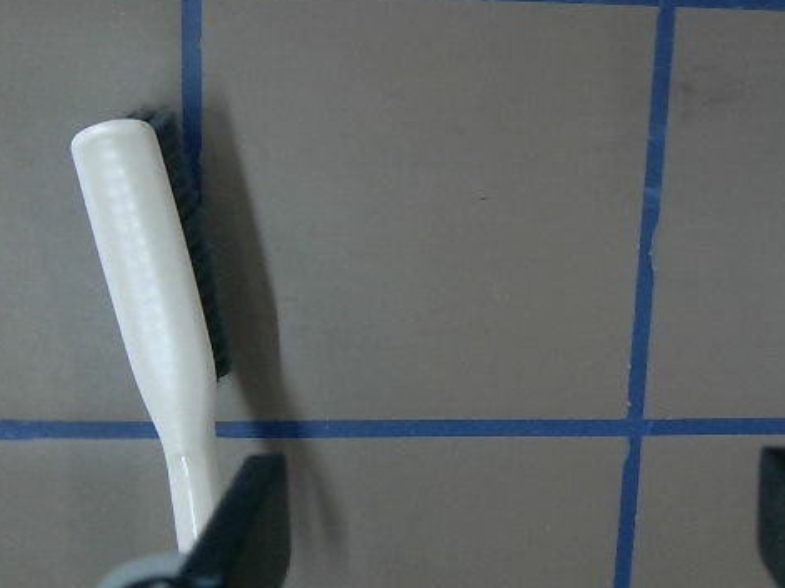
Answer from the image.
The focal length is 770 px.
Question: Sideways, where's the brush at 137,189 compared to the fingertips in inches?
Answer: Left 6.2 inches.

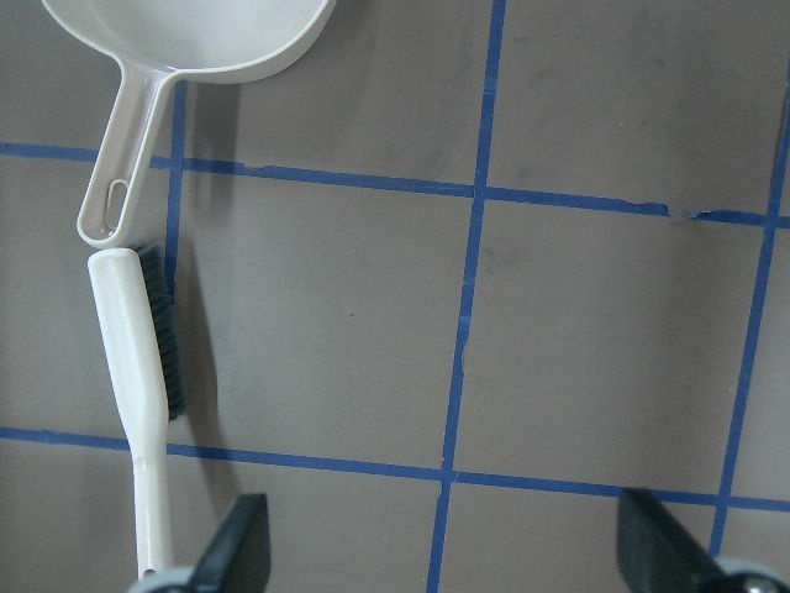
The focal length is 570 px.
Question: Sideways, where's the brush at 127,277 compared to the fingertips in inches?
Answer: Left 8.2 inches.

